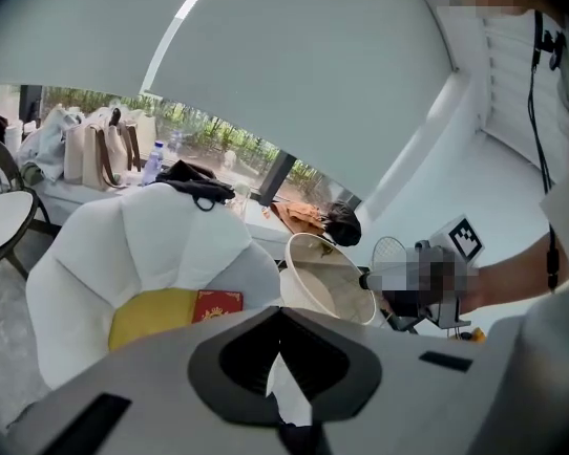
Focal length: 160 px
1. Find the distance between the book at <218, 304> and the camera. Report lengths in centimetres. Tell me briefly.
The camera is 50 cm from the book at <218, 304>.
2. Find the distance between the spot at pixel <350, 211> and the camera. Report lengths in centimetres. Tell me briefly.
The camera is 120 cm from the spot at pixel <350, 211>.
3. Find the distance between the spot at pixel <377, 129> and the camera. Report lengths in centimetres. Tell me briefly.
The camera is 95 cm from the spot at pixel <377, 129>.
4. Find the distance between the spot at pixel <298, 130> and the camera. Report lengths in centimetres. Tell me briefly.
The camera is 79 cm from the spot at pixel <298, 130>.
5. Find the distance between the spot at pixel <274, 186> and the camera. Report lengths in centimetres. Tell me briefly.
The camera is 102 cm from the spot at pixel <274, 186>.
